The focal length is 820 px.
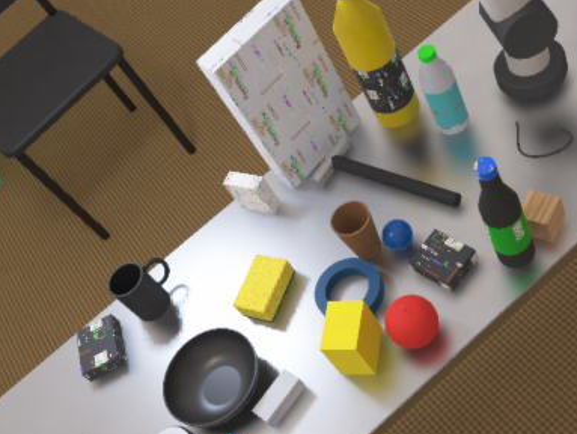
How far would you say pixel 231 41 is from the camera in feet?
4.369

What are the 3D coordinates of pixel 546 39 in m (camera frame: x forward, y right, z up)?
(1.345, 0.430, 0.295)

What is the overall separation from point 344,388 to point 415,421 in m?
0.640

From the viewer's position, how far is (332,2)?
2.800 m

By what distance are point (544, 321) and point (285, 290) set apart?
0.741m

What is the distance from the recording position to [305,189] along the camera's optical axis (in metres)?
1.535

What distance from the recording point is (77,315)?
245.5 cm

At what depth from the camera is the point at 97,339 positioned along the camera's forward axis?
1493mm

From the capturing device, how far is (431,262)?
4.266ft

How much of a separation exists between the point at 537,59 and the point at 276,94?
455mm

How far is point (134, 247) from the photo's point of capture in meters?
2.517

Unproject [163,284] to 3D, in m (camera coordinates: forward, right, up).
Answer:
(1.516, -0.227, -0.122)

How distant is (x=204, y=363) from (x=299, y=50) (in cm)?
55.3

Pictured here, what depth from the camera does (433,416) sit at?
1.837m

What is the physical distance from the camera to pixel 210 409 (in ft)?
4.417

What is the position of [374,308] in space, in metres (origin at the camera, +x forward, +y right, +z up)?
(1.318, 0.138, -0.146)
